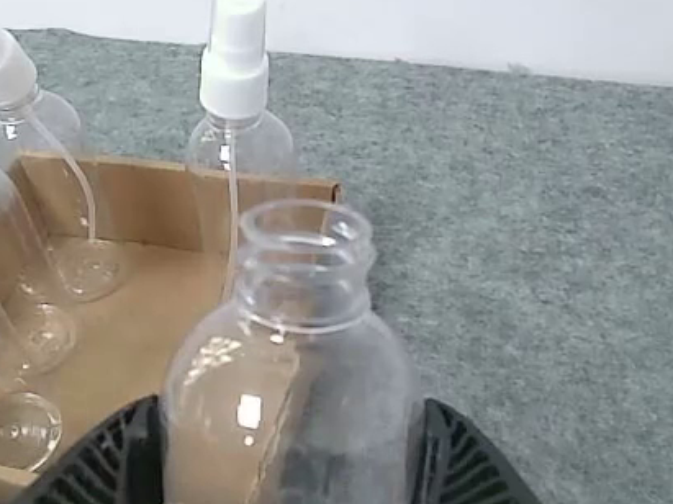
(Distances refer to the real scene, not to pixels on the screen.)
Checking: how far is the spot at pixel <143, 300> from the spot at pixel <503, 426>? Use a full sentence.
The 3D distance between the spot at pixel <143, 300> and the spot at pixel <503, 426> comes to 16.6 cm.
please estimate depth for the spot at pixel <393, 133>
Use a full sentence.
The spot at pixel <393, 133> has a depth from the camera of 41.2 cm.
Please determine how far apart the spot at pixel <84, 370> and the spot at pixel <13, 432> are. Use a full sentence.
The spot at pixel <13, 432> lies at a distance from the spot at pixel <84, 370> of about 3.7 cm.
Depth estimate for the spot at pixel <531, 301>, please. Use a full sentence.
The picture puts the spot at pixel <531, 301> at a depth of 33.2 cm.
How far is the spot at pixel <143, 300> from where the picture was taken? Use a full sentence.
The depth at the spot at pixel <143, 300> is 33.3 cm.
Is the spot at pixel <413, 257> further away from the camera than the spot at pixel <503, 426>? Return a boolean.
true
How far does the spot at pixel <13, 432> lie from the point of view of this shot? Use a full sentence.
The picture puts the spot at pixel <13, 432> at a depth of 29.7 cm.
For this image, determine the depth of the spot at pixel <84, 370>. Use a full sentence.
From the viewpoint of this photo, the spot at pixel <84, 370> is 30.9 cm away.
